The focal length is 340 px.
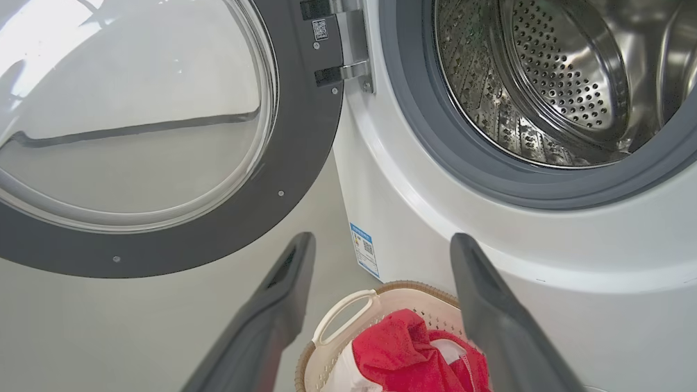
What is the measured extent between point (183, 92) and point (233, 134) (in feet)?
0.22

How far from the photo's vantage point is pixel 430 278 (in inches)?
18.74

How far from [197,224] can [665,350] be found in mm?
476

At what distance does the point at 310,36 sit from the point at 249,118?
115 millimetres

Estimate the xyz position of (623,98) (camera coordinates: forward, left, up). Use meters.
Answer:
(0.448, -0.393, 0.140)

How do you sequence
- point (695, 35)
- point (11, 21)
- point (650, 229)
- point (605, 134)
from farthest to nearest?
point (605, 134) > point (695, 35) > point (11, 21) > point (650, 229)

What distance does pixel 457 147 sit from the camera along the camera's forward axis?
38.0cm

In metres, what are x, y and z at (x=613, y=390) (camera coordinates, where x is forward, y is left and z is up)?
(0.301, -0.251, -0.186)

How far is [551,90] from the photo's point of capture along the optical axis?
51.5cm

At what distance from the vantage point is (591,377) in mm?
316

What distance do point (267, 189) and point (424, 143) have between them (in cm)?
20.5

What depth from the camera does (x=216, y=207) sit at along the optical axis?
0.43m

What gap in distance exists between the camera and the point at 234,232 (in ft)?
1.49

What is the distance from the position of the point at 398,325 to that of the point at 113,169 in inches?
13.50

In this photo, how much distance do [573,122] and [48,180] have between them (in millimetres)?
686

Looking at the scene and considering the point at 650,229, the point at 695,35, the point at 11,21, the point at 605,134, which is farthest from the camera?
the point at 605,134

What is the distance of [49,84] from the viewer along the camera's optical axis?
1.033ft

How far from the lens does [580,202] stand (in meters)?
0.27

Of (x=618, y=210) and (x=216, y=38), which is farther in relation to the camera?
(x=216, y=38)

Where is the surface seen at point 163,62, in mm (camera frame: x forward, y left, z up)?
(341, 183, 132)

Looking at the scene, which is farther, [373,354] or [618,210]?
[373,354]

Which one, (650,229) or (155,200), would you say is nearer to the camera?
(650,229)

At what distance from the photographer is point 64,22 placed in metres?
0.30
